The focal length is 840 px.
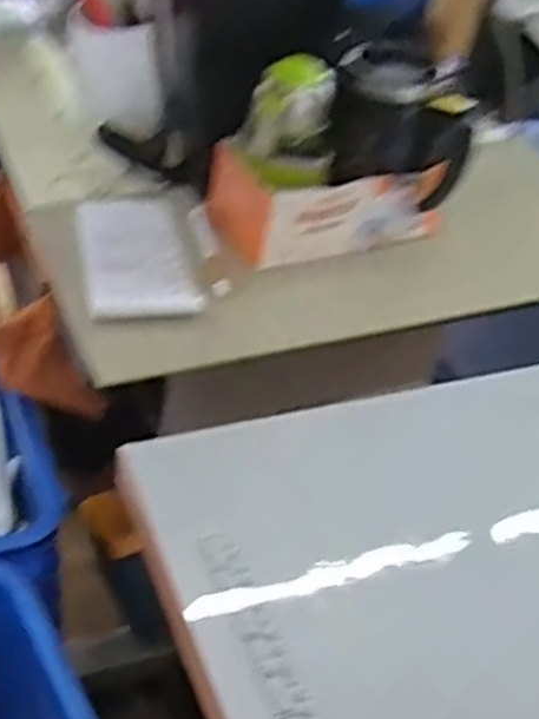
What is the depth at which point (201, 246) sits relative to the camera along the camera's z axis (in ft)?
2.419

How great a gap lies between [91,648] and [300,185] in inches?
27.06

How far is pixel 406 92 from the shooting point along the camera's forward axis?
726 mm

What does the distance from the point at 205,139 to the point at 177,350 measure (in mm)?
237

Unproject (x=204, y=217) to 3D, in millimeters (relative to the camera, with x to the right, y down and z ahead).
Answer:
(-62, -122, 765)

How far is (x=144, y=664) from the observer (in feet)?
3.720

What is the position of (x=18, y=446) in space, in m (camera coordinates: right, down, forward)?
(-0.271, 0.094, 0.866)

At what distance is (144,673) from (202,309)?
0.677 metres

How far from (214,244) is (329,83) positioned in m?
0.153

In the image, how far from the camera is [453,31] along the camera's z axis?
37.19 inches

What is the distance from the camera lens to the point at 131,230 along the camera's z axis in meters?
0.752

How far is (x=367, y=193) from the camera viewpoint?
737 millimetres

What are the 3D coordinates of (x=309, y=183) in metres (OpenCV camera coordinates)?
(0.027, -0.139, 0.724)

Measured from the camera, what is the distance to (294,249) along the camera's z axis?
28.87 inches

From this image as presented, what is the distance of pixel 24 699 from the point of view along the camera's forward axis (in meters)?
0.822

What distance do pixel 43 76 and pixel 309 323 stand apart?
52.2 cm

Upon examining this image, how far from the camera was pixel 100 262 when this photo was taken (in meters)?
0.703

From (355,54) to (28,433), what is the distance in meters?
0.474
